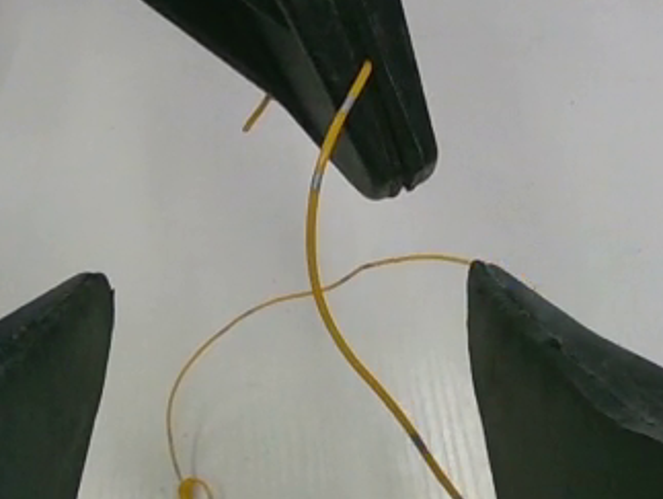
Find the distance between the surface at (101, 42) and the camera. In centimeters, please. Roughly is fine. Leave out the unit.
52
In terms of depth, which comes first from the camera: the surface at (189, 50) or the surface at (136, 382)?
surface at (136, 382)
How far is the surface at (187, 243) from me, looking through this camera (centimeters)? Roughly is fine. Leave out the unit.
41
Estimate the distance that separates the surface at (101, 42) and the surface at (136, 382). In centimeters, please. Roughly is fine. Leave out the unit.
26
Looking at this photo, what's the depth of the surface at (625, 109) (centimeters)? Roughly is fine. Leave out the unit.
43
